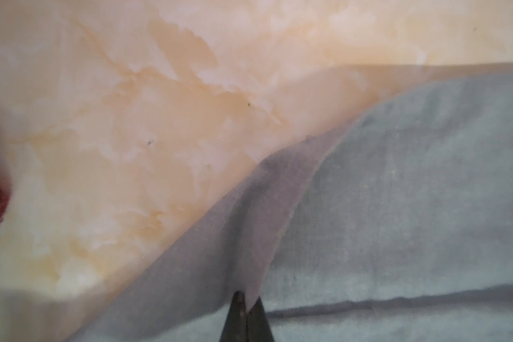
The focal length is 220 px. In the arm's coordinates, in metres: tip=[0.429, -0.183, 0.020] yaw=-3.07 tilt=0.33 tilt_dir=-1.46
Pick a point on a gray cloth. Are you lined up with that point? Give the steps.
Gray cloth: at (415, 276)
Spot straight below the gripper: (243, 294)
Error right in the picture ≈ 0.074 m
Error up in the picture ≈ 0.012 m
Picture right, in the arm's axes = (cos(yaw), sin(yaw)) = (cos(-3.07), sin(-3.07)) = (-0.997, -0.072)
Picture up, in the arm's axes = (-sin(yaw), cos(yaw)) = (0.072, -0.997)
Move = error right × picture right + error up × picture up = 0.074 × (-0.997, -0.072) + 0.012 × (0.072, -0.997) = (-0.073, -0.017) m
Target = tip + move = (0.429, -0.183) + (-0.073, -0.017) = (0.356, -0.200) m
Distance to move = √((-0.073)² + (-0.017)²) = 0.075 m
Lined up (within 0.02 m)? 0.075 ≥ 0.02, so no
